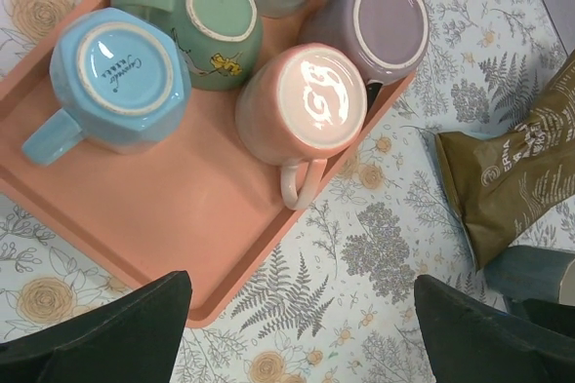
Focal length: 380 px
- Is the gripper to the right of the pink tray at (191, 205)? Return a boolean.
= True
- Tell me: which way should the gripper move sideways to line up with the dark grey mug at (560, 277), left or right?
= right
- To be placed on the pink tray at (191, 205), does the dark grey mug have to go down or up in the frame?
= up
